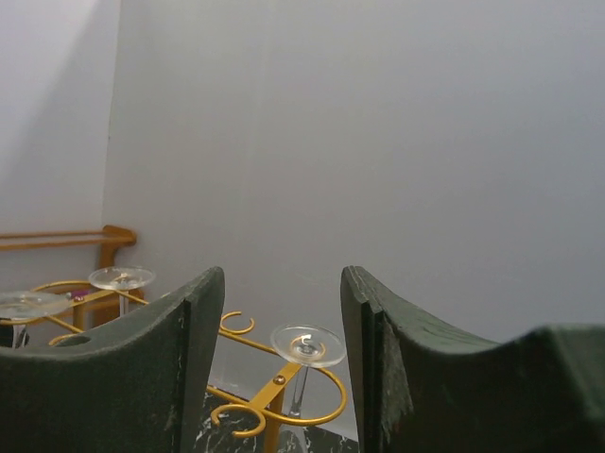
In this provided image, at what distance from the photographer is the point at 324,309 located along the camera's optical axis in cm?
76.5

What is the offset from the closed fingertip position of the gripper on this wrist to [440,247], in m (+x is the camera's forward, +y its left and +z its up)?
(0.537, -0.261, -0.016)

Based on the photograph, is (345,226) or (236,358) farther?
(236,358)

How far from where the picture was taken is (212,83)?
2.685ft

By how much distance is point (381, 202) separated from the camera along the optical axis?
0.718 metres

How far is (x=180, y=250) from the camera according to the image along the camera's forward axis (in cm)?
87.1

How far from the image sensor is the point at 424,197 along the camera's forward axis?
691 mm

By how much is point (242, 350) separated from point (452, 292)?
460mm

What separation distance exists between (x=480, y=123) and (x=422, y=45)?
0.179 m

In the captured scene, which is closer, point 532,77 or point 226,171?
point 532,77

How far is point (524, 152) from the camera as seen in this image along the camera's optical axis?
2.077ft

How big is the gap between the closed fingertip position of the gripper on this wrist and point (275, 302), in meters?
0.668

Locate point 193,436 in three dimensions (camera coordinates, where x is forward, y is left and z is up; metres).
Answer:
(0.104, 0.031, -0.058)

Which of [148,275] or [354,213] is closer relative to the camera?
[148,275]

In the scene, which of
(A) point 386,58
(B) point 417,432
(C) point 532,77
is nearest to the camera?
(B) point 417,432

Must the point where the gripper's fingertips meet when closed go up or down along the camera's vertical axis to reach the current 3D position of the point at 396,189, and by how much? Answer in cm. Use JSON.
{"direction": "up", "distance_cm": 9.4}

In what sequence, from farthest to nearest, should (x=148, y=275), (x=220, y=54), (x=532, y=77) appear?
(x=220, y=54)
(x=532, y=77)
(x=148, y=275)

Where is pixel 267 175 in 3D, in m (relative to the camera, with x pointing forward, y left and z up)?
(0.791, 0.077, 0.117)

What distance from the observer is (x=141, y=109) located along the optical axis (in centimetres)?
87.8

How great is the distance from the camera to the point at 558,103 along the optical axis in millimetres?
611

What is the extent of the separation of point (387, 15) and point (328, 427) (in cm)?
81.6

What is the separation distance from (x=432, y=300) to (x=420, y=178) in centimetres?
22.9

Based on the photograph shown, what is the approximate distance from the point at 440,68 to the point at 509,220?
0.982ft

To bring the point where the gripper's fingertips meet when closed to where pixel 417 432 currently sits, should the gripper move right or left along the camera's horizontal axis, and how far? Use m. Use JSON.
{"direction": "right", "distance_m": 0.029}

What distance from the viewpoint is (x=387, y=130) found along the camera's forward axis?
708 mm

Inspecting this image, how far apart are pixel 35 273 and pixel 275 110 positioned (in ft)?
2.040

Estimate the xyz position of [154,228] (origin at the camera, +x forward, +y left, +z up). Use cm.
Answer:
(89.1, 35.7, 0.3)
